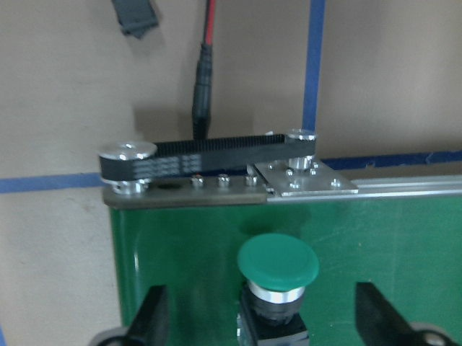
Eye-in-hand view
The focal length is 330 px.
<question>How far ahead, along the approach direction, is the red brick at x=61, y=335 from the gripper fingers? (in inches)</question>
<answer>Not in the image.</answer>
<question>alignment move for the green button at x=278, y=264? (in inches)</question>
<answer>0.4 right, then 0.6 up</answer>
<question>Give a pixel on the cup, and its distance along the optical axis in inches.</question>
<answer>Not found.</answer>
